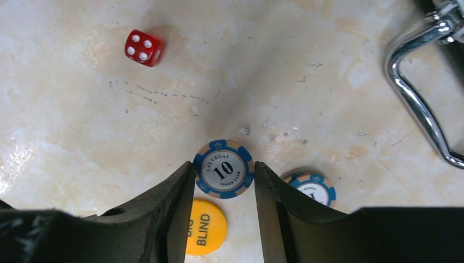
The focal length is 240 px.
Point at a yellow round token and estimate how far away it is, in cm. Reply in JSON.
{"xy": [208, 221], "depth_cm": 18.2}
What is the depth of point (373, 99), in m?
0.166
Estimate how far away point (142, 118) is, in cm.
16.5
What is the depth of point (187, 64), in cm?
15.8
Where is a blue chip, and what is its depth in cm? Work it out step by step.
Position in the image: (222, 161)
Endpoints: (220, 139), (228, 198)
Apparent size = √((228 - 220)² + (198 - 139)²) = 60 px
True size ≈ 4.0 cm
Distance from the camera = focal length × true size / apparent size = 240 × 4.0 / 60 = 16.0 cm
